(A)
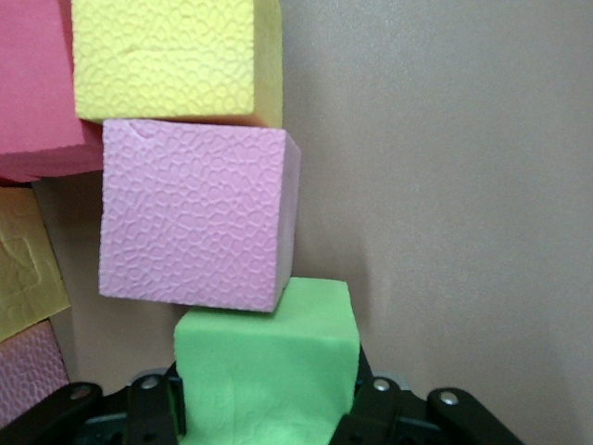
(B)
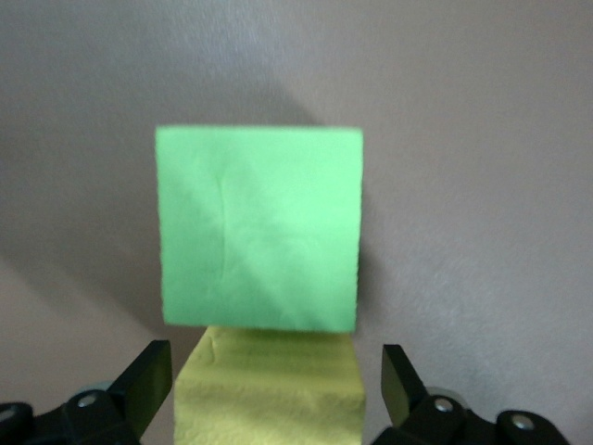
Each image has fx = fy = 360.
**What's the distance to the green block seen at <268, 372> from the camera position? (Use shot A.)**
11.4 centimeters

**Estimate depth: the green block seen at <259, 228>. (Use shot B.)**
10.3 centimeters

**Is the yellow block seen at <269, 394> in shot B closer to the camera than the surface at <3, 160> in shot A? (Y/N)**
Y

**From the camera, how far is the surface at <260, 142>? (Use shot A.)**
11.4 centimeters

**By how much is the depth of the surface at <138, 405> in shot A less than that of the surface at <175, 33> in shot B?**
5.4 centimeters

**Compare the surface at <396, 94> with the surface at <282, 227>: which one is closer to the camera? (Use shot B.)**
the surface at <282, 227>

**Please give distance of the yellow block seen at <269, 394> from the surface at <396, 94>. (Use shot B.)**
12.9 centimeters

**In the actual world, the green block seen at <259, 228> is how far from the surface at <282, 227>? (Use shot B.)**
0.7 centimeters

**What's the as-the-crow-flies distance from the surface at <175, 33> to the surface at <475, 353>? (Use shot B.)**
20.2 centimeters

